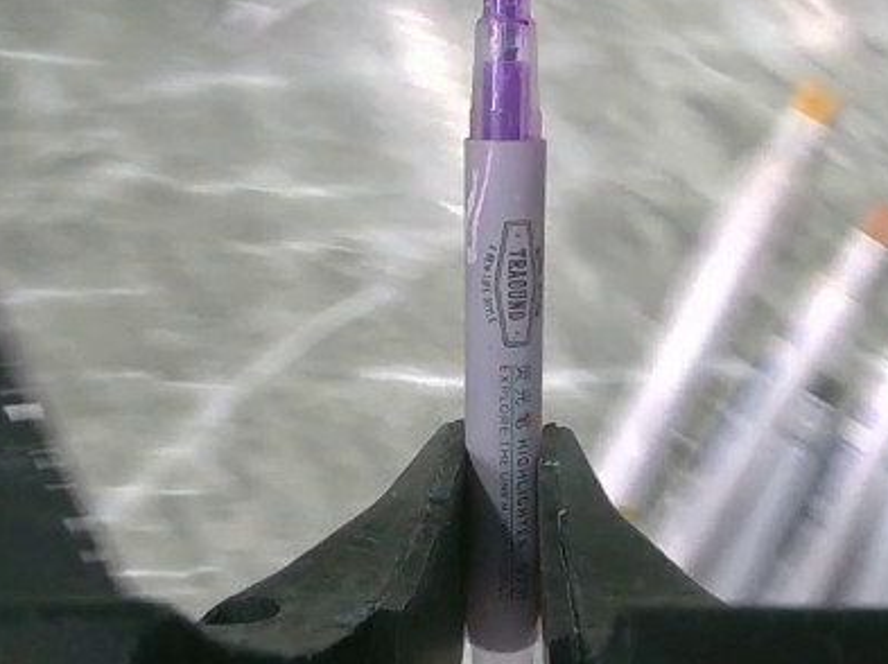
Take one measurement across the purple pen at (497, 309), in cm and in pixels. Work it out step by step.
Physical span ≈ 1.0 cm
Opposite edges: (466, 309), (541, 309)
Apparent span = 541 - 466 = 75 px
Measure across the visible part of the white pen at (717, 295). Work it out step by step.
Physical span ≈ 1.4 cm
Opposite edges: (682, 279), (737, 305)
Apparent span = sqrt((737 - 682)^2 + (305 - 279)^2) = 61 px
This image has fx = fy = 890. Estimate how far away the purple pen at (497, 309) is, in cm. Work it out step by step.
Distance = focal length * physical span / apparent span = 890 * 1.0 / 75 = 11.9 cm
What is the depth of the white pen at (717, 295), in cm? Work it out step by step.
Distance = focal length * physical span / apparent span = 890 * 1.4 / 61 = 20.4 cm
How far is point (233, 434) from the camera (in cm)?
25.0
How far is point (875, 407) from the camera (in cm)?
19.7
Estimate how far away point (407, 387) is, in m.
0.234
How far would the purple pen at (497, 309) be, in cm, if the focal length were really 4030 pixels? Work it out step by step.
Distance = focal length * physical span / apparent span = 4030 * 1.0 / 75 = 53.7 cm
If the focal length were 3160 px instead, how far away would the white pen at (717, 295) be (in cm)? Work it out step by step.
Distance = focal length * physical span / apparent span = 3160 * 1.4 / 61 = 72.5 cm
